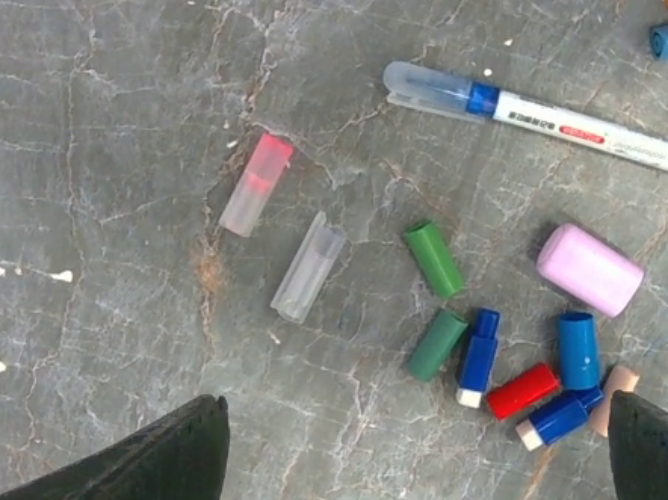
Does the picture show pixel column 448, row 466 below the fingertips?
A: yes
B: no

A

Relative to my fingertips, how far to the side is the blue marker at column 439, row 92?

Right 0.8 centimeters

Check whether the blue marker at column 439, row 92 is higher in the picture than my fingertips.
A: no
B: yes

B

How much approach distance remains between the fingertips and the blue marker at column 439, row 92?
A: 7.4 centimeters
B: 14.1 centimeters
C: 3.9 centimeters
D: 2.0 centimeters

B

